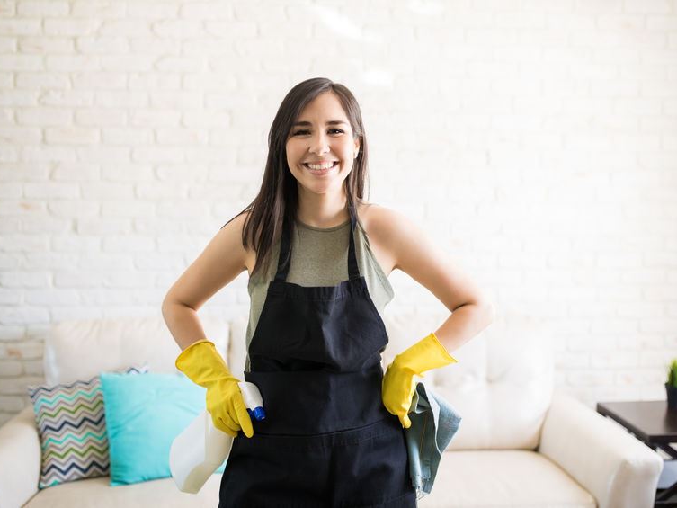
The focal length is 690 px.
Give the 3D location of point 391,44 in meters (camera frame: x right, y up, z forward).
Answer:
(0.22, 0.88, 2.89)

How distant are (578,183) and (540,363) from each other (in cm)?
83

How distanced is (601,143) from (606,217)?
32cm

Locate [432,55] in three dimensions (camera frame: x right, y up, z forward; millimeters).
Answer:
(396, 841, 2903)

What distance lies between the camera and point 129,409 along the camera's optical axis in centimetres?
236

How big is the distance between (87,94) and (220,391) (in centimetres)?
183

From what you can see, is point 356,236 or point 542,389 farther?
point 542,389

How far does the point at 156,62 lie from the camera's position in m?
2.83

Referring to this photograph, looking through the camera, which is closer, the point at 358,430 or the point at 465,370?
the point at 358,430

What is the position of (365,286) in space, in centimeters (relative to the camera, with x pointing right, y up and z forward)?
(6, -7, 147)

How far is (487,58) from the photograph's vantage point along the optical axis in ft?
9.59

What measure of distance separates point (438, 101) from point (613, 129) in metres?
0.79

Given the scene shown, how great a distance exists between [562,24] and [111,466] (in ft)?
8.21

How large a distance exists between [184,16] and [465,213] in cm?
143

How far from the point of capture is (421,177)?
2938 mm

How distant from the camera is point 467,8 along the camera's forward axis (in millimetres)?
2903

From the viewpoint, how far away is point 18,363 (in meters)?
2.86

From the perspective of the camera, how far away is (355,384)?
4.72 feet

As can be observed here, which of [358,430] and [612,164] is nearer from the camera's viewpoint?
[358,430]

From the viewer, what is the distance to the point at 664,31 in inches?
117

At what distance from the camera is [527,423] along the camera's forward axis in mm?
2642
